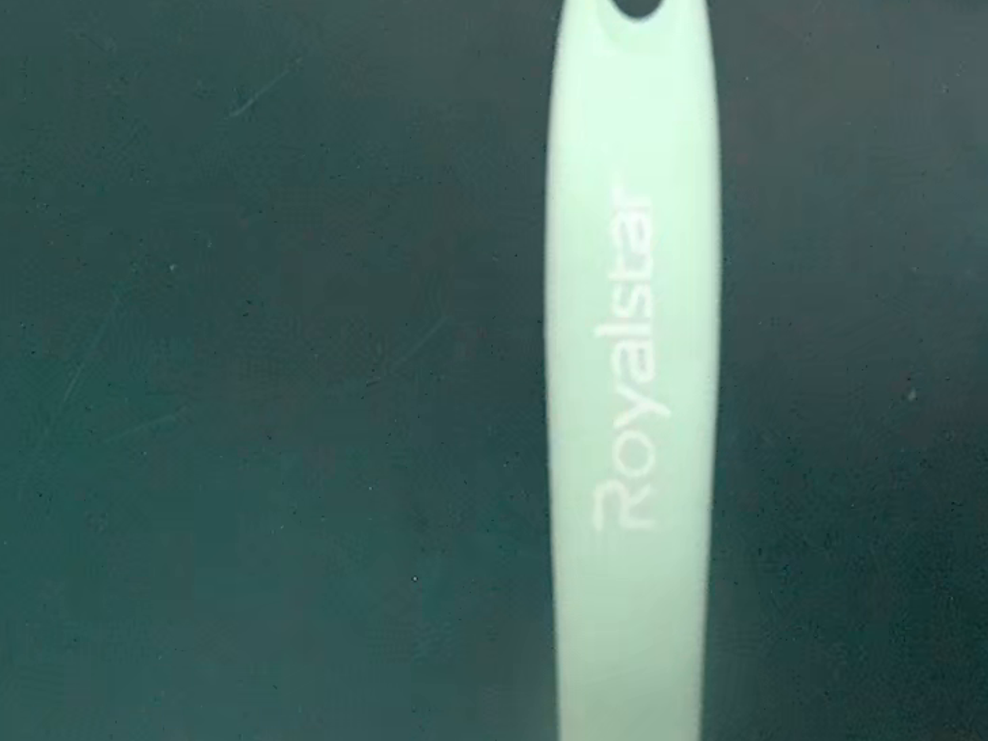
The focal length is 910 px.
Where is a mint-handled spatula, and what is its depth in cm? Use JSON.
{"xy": [634, 121], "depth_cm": 6.7}
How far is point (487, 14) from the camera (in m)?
0.32
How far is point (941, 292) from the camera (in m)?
0.27
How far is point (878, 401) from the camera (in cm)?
25.6
